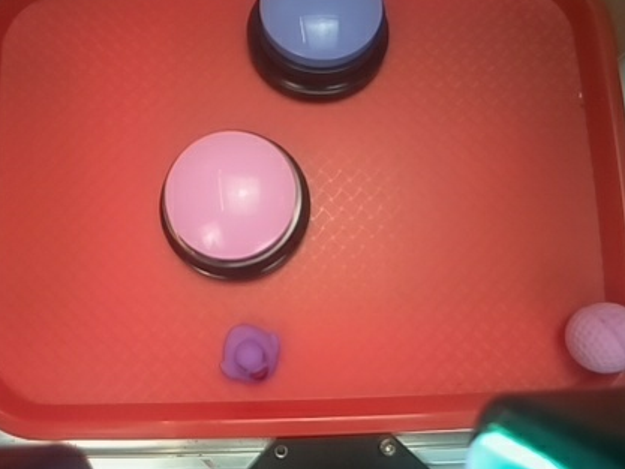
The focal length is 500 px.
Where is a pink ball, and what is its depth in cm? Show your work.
Location: (607, 339)
Edge pixels: (605, 303), (605, 373)
Span in the image = 373 - 303 = 70 px
Real span ≈ 4.1 cm
Depth = focal length * real span / span in the image = 500 * 4.1 / 70 = 29.3 cm
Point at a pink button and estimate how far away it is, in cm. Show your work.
Location: (233, 201)
Edge pixels: (234, 131), (234, 273)
Span in the image = 273 - 131 = 142 px
Real span ≈ 7.9 cm
Depth = focal length * real span / span in the image = 500 * 7.9 / 142 = 27.8 cm
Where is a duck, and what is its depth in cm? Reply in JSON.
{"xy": [251, 352], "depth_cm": 27.1}
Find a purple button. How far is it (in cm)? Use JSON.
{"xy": [318, 21], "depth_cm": 28.9}
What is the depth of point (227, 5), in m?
0.322
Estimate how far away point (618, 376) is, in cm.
29.5
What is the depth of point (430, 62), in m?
0.322
